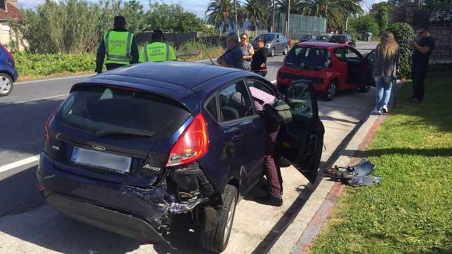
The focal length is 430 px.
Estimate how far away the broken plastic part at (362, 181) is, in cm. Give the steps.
Endpoints: (347, 182), (381, 179)
Physical span ≈ 39.8 cm
Span in pixels = √((381 - 347)² + (182 - 179)²) = 34 px
Distance from the camera = focal length · physical span / span in pixels = 430 · 39.8 / 34 = 503.4 cm
